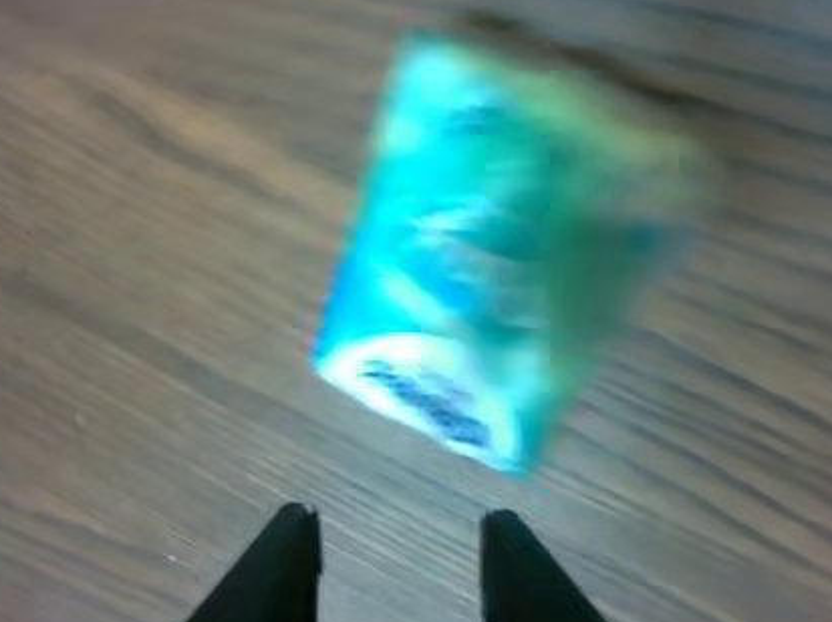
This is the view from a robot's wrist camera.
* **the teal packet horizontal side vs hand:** right
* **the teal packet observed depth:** 10.3 cm
